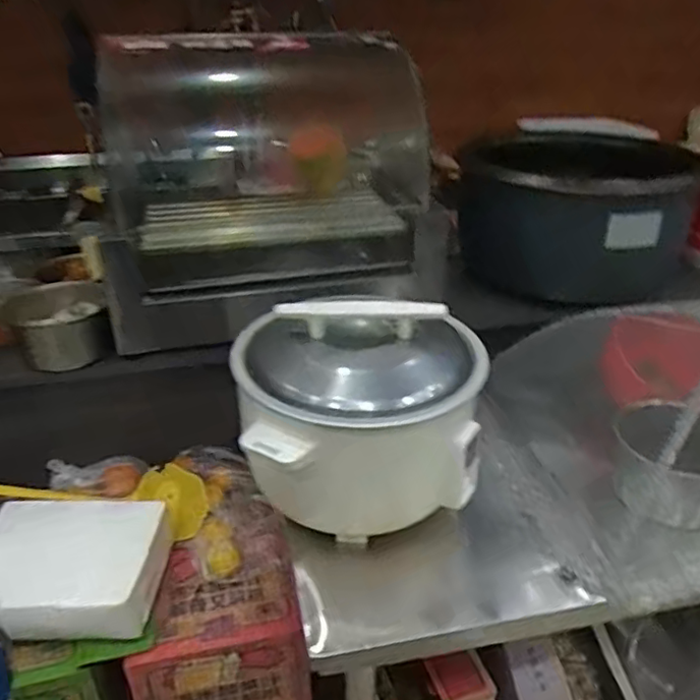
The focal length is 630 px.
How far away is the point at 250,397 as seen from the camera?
31.71 inches

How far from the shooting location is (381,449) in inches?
30.73

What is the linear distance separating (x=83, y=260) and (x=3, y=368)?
234 millimetres

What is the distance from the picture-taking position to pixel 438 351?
32.85 inches

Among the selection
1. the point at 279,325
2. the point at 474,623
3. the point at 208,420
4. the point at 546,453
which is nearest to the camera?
the point at 474,623

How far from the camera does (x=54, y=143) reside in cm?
221.5

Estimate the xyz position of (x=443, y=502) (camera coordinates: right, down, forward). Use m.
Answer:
(0.127, 0.207, 0.855)

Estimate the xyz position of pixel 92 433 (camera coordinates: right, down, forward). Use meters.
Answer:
(-0.475, 0.154, 1.154)

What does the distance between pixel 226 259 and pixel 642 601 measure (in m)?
0.78

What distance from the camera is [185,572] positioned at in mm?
1011

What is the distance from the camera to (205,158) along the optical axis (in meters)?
2.14

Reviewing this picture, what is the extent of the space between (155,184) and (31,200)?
0.43 m

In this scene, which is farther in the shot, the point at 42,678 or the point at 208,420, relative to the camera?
the point at 208,420

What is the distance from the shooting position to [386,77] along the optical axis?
1.17 meters

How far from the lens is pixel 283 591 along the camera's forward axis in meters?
0.98

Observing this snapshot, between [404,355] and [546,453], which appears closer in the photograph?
[404,355]

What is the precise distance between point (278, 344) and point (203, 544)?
407mm

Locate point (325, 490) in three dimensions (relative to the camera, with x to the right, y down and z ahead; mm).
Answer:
(-32, 182, 810)

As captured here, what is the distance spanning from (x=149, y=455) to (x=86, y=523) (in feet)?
0.63

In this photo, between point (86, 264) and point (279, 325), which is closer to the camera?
point (279, 325)

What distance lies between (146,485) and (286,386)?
45.4cm

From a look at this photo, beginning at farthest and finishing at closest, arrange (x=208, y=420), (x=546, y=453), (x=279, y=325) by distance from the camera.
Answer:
(x=208, y=420) → (x=546, y=453) → (x=279, y=325)

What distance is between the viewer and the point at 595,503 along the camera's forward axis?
97.7 centimetres
